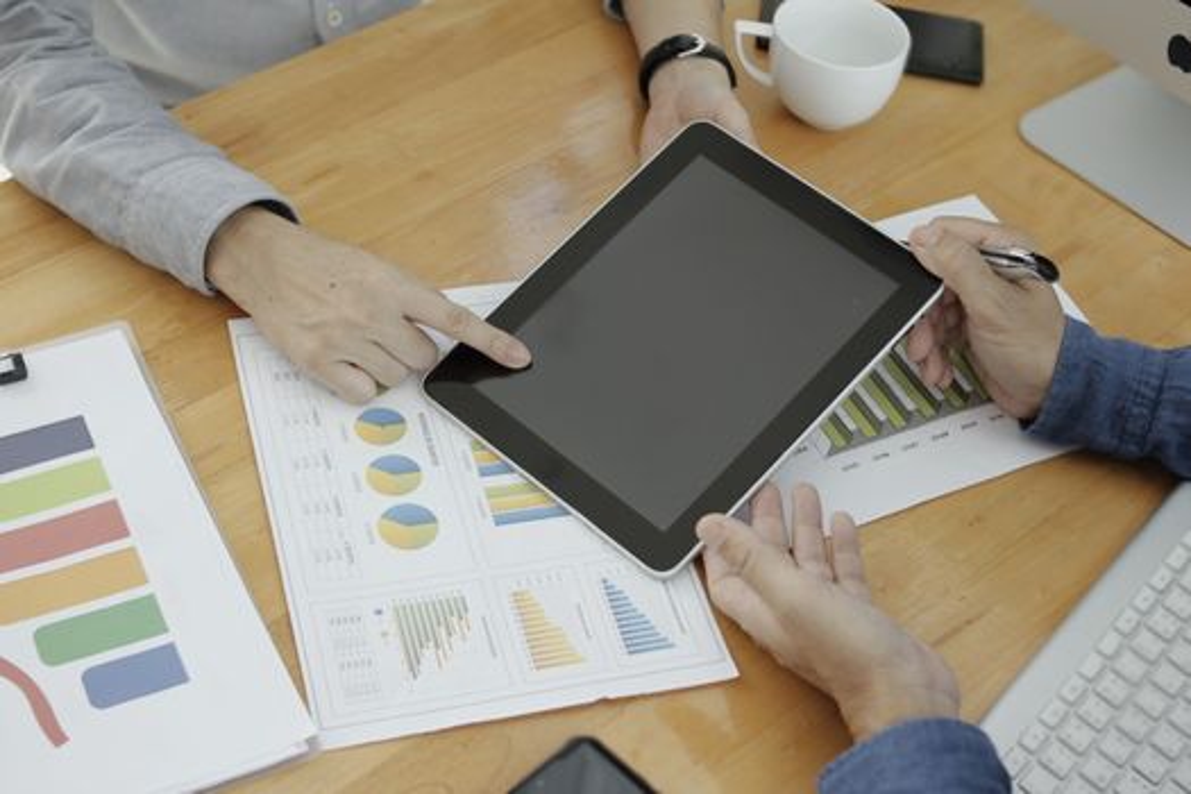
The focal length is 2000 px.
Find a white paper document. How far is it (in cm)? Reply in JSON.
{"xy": [445, 570], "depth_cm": 115.2}
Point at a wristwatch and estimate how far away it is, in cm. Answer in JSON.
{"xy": [681, 53], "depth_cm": 140.2}
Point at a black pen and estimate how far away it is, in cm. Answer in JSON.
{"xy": [1017, 264], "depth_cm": 125.7}
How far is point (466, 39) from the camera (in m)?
1.443
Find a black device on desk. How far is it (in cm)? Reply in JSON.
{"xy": [686, 341], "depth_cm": 121.2}
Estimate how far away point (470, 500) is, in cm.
118.4
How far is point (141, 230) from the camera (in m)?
1.251
